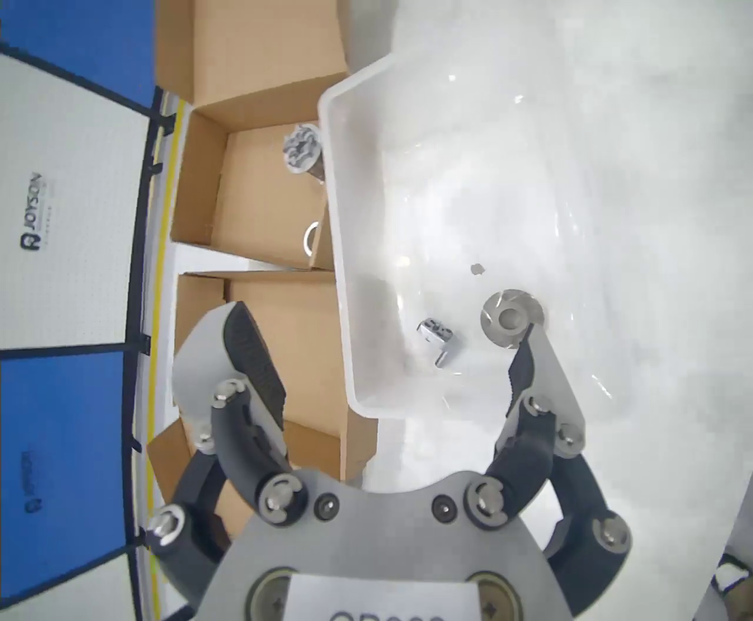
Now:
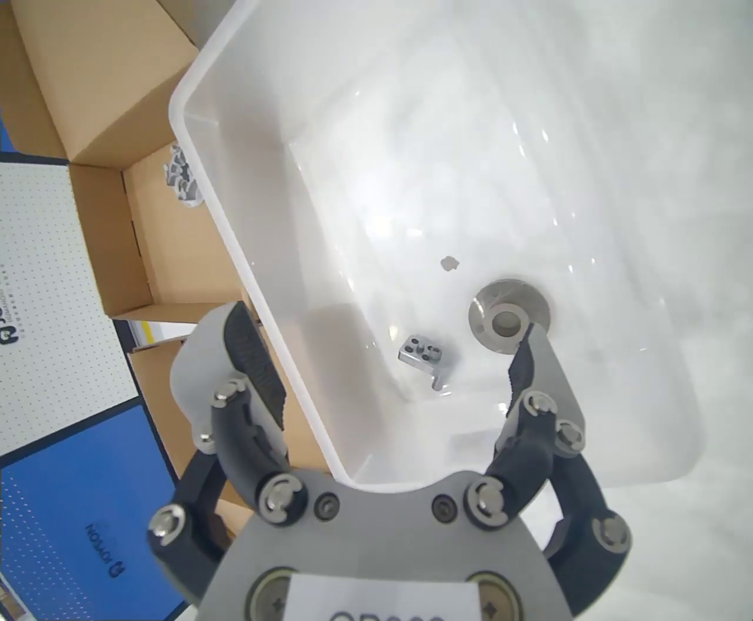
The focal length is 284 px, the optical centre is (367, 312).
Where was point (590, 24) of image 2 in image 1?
[616, 135]
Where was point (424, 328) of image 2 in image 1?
[442, 314]
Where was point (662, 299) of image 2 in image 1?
[626, 330]
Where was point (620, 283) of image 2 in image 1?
[598, 312]
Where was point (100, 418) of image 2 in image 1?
[85, 347]
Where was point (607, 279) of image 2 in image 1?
[589, 306]
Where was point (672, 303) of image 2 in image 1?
[634, 334]
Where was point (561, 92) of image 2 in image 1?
[585, 173]
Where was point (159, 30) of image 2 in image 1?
[324, 44]
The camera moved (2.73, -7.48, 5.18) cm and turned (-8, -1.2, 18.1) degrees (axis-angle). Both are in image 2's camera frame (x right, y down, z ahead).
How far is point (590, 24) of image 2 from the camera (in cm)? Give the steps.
Match in image 1: (616, 135)
Lens distortion: too large to triangulate
Depth ≈ 14.0 cm
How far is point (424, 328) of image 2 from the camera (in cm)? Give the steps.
Match in image 1: (442, 314)
Lens distortion: small
Corrected for the turn = (442, 314) rotated by (8, 1.2, -18.1) degrees = (440, 250)
Disparity in y = 250 − 328 = -78 px
Pixels from centre = 250 − 312 = -62 px
Depth = (focal length × move down − pixels from centre × move ahead) / disparity = (284 × (-7.48) − (-62) × 5.18) / (-78) = (-2124.32 − (-321.16)) / (-78) = -1803.16 / (-78) = 23.1 cm
